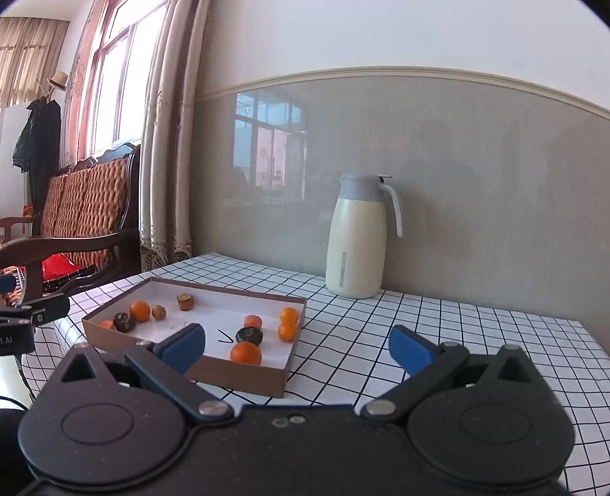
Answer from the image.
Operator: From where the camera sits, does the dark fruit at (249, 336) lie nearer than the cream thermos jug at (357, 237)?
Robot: Yes.
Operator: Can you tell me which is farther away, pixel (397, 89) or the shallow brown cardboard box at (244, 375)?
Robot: Pixel (397, 89).
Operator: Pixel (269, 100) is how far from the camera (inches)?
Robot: 29.7 in.
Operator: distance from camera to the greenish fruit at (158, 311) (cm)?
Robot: 46.2 cm.
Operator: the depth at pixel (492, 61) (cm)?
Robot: 45.1 cm.
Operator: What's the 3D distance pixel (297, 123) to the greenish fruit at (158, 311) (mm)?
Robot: 600 mm.
